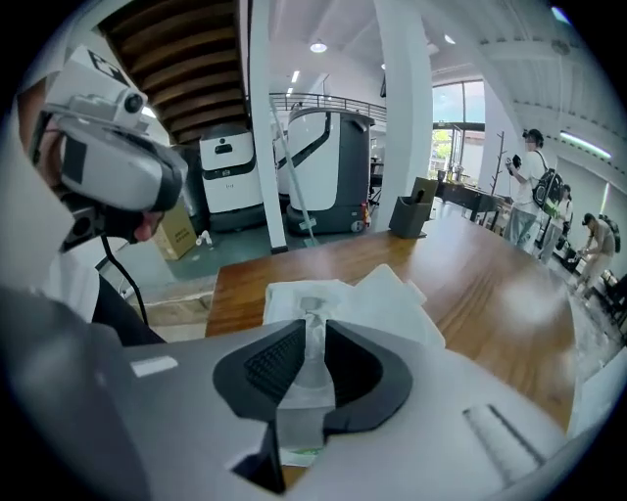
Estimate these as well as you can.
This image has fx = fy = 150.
From the lens, the spot at pixel (261, 223) is about 5 feet away.
The camera is separated from the spot at pixel (233, 246) by 4 feet.
From the viewpoint of this photo, the spot at pixel (237, 244) is 4 feet away.
The distance from the camera to the spot at pixel (199, 289) comes out to 3 feet.
